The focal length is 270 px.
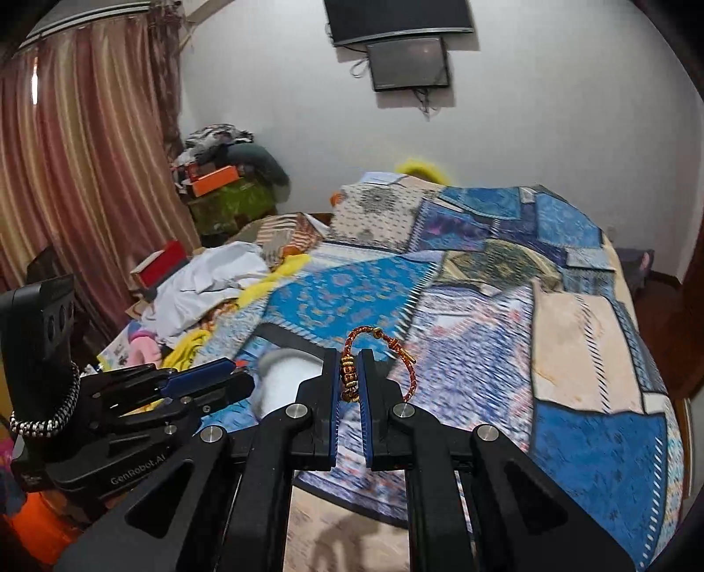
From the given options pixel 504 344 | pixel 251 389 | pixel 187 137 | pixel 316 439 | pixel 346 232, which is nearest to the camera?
pixel 316 439

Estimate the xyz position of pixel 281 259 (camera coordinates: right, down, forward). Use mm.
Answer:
(-237, -121, 1022)

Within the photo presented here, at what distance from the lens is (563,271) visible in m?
0.408

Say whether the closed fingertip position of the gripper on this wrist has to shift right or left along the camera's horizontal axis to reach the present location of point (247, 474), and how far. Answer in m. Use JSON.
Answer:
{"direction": "left", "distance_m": 0.024}

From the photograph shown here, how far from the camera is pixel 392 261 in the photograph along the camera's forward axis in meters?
0.503

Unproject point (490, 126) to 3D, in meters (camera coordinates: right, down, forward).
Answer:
(0.743, -0.830, 1.037)

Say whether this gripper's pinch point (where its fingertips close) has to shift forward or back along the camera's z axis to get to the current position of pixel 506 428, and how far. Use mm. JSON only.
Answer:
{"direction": "forward", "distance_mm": 45}

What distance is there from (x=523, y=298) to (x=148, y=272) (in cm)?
131.2

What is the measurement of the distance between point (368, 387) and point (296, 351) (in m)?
0.229

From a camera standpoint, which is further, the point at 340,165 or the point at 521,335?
the point at 340,165

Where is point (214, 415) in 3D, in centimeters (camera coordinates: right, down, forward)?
(-15.4, 14.8, 27.4)

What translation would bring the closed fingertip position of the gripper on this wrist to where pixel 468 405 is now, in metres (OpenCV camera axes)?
(0.107, 0.061, 0.072)

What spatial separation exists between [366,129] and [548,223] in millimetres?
1140

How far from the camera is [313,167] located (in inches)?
63.16

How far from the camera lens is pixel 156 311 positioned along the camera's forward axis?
0.745 metres

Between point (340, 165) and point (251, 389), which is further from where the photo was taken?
point (340, 165)

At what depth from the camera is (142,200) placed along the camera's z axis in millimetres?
1384

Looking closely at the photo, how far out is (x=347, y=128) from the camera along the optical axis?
1364 millimetres

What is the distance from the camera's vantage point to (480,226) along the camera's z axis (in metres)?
0.627

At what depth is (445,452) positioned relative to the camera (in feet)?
0.193

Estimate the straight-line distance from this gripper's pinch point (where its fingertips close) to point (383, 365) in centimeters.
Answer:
19.1

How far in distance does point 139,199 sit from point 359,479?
6.468 ft

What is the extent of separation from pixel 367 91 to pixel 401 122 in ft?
0.862

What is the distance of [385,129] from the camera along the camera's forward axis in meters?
1.287

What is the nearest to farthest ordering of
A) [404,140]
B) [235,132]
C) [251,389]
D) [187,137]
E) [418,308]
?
[251,389] < [418,308] < [404,140] < [235,132] < [187,137]

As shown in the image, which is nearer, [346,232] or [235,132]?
[346,232]

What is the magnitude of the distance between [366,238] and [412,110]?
3.322 ft
